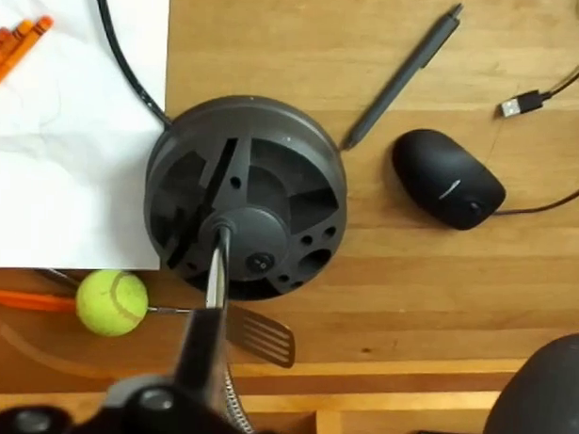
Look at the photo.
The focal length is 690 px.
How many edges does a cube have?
Twelve edges

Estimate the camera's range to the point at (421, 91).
The depth is 56.2 centimetres.

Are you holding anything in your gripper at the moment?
I can't tell for sure, because the dark parts at the bottom of the view are blurry and I can't see a clear grip on anything.

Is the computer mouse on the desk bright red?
No, the computer mouse is black.

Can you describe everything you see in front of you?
I'm looking down at a wooden desk with a round dark base with compartments and a metal stem, a computer mouse, a pen and a USB cable. On the left there is a white sheet with some orange crayons on it, and below it a tennis ball and a slotted spatula with an orange handle. Dark parts that may belong to my gripper show along the bottom edge.

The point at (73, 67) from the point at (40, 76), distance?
Close to 2.8 centimetres.

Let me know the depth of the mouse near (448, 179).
That's 57.0 centimetres.

